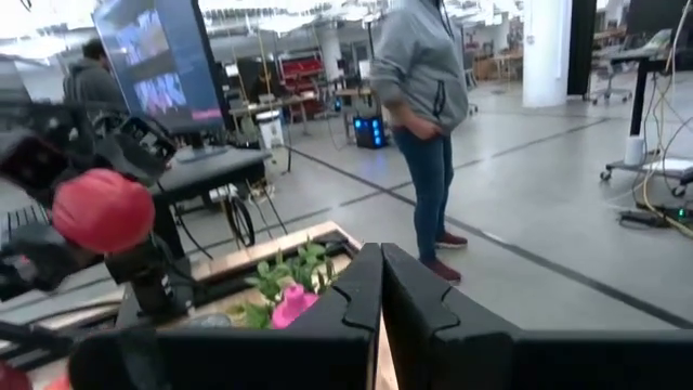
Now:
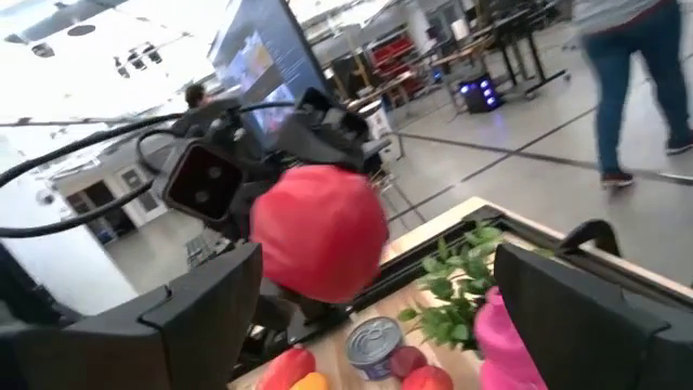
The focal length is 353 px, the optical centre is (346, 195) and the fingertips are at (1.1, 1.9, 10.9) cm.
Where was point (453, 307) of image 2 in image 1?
[271, 303]
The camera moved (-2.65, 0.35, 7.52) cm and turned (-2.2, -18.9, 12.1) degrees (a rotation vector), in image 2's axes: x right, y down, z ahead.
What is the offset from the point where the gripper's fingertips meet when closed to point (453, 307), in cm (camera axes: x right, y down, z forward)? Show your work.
Match in image 1: (271, 303)
Lens distortion: small
With the camera's turn undone = (271, 303) rotated by (2.2, 18.9, -12.1) degrees = (411, 289)
Parallax in x = 411 - 453 = -42 px
Pixels from centre = 411 - 346 = 65 px
Depth = (focal length × move right - pixels from centre × move ahead) / parallax = (353 × (-2.65) - 65 × 7.52) / (-42) = (-935.45 - 488.8) / (-42) = -1424.25 / (-42) = 33.9 cm
Right of the camera = (x - centre x) × depth / focal length = (453 - 346) × 33.9 / 353 = 10.3 cm
Down from the camera = (y - centre y) × depth / focal length = (307 - 195) × 33.9 / 353 = 10.8 cm
Offset = (right, down, depth) - fingertips = (10.3, 10.8, 33.9) - (1.1, 1.9, 10.9) = (9.2, 8.9, 23.0) cm
Is that point where the fingertips would close? no
